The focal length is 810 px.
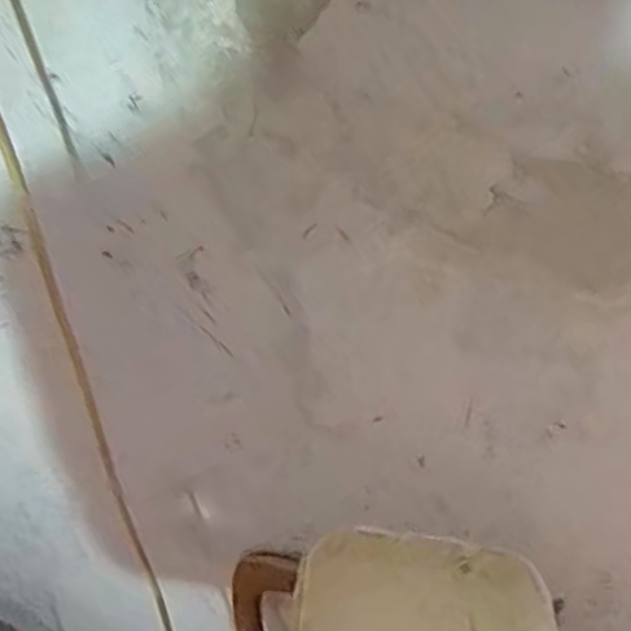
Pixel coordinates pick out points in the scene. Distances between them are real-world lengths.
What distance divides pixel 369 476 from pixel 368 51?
15.24 inches

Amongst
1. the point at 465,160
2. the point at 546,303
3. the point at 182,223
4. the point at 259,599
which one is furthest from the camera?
the point at 259,599

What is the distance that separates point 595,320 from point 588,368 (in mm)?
45

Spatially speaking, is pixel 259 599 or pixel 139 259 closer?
pixel 139 259

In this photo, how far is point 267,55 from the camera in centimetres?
42.4

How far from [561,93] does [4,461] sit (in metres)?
0.74

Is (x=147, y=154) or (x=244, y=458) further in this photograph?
(x=244, y=458)

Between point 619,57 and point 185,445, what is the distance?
51.8 cm

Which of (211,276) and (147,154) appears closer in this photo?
(147,154)

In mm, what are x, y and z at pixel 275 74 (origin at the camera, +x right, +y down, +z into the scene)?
(-22, -130, 430)

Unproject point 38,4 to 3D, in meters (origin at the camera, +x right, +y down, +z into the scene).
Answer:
(-0.158, -0.177, 0.451)

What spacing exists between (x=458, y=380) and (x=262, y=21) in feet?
0.92

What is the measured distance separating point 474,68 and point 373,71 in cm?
5.2

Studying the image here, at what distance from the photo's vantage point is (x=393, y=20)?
1.262 feet

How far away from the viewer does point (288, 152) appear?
1.524 ft

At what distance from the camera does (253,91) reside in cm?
44.2

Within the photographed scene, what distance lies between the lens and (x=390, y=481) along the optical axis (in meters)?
0.68

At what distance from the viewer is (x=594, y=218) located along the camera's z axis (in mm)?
431

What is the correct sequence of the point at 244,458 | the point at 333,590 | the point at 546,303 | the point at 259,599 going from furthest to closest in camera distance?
the point at 259,599
the point at 244,458
the point at 333,590
the point at 546,303

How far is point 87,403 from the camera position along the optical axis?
0.77 meters

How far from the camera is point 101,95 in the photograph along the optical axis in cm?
48.2

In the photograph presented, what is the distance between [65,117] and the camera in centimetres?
50.4

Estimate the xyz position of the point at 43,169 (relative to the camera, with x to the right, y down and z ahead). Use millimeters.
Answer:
(-186, -100, 548)
